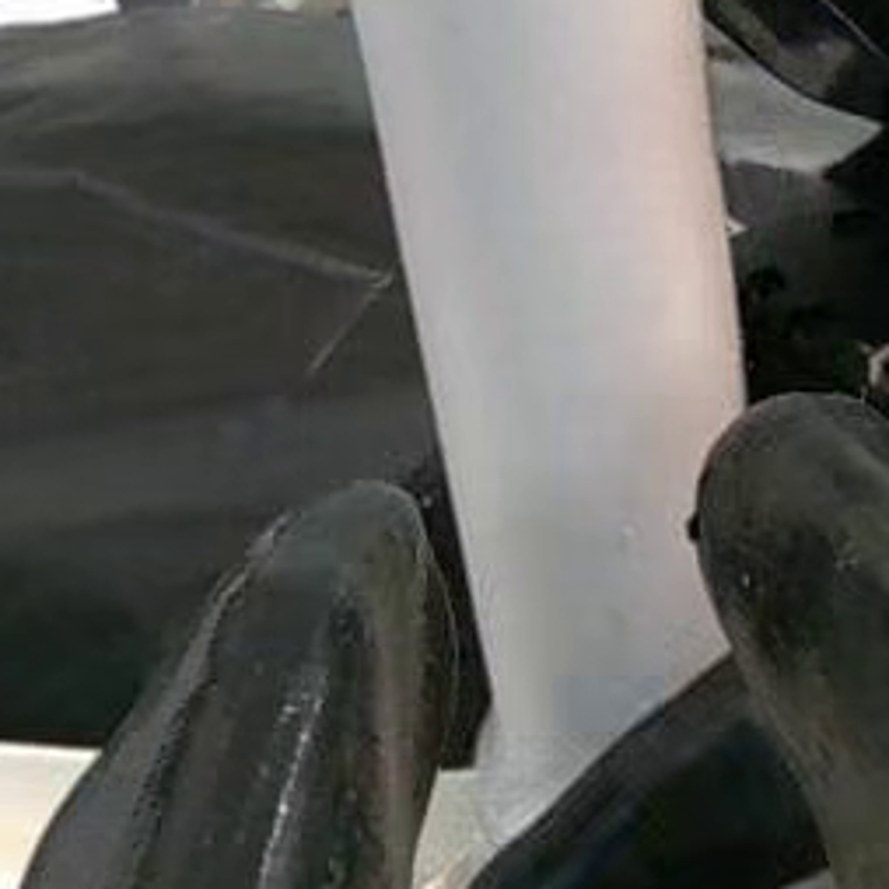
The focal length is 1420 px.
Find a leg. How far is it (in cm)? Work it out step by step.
Location: (512, 96)
Edge pixels: (388, 170), (711, 133)
Span in the image = sqrt((711 - 388)^2 + (170 - 133)^2) = 325 px
Actual span: about 3.3 cm
Depth = focal length * actual span / span in the image = 1420 * 3.3 / 325 = 14.4 cm
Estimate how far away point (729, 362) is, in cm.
15.3
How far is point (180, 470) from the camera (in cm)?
32.8
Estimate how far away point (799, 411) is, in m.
0.10
